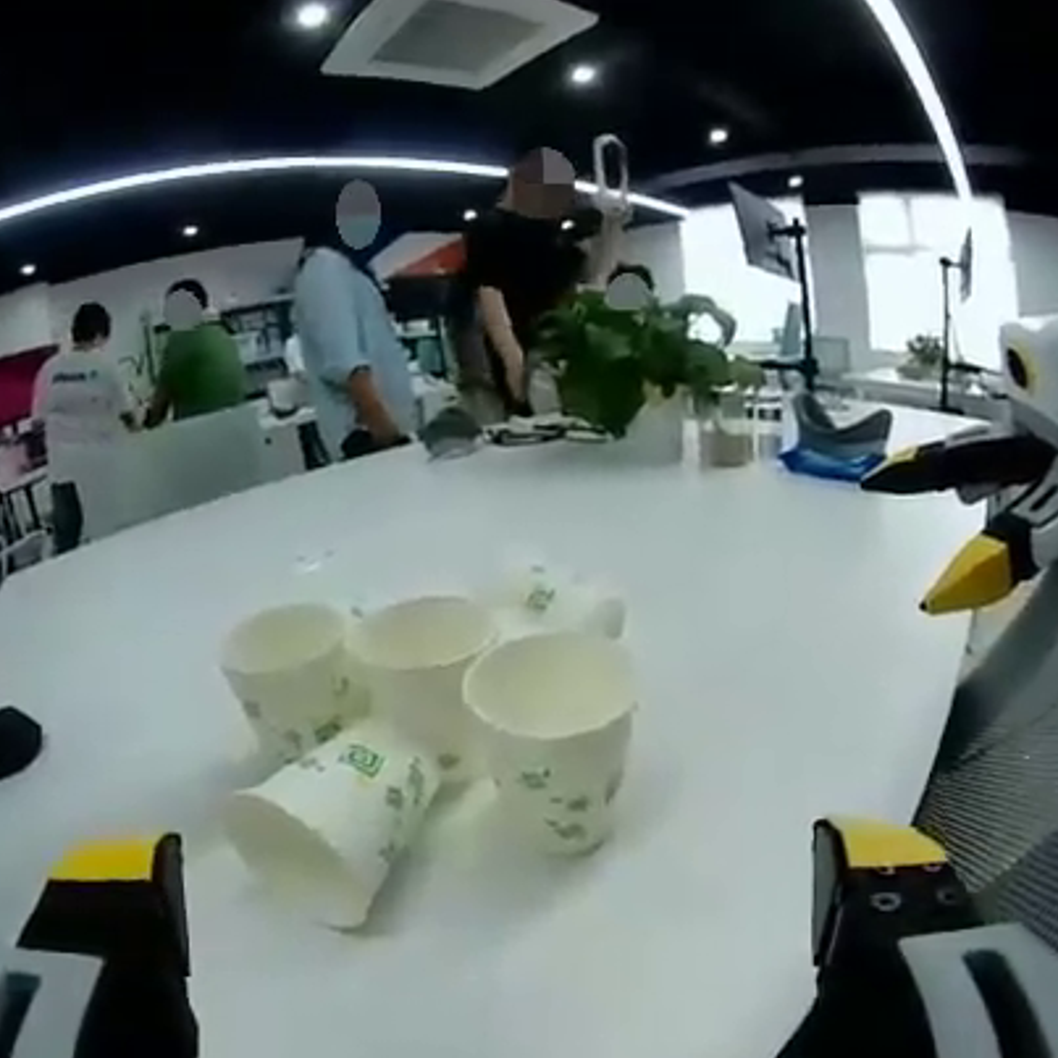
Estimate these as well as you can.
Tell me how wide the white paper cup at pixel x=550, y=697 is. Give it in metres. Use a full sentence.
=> The breadth of the white paper cup at pixel x=550, y=697 is about 0.05 m.
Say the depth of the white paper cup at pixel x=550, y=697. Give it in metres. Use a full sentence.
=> Measured from the camera, the white paper cup at pixel x=550, y=697 is 0.23 m away.
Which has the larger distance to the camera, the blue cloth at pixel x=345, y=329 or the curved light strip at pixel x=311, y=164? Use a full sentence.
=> Between the blue cloth at pixel x=345, y=329 and the curved light strip at pixel x=311, y=164, the one lying at greater depth is the curved light strip.
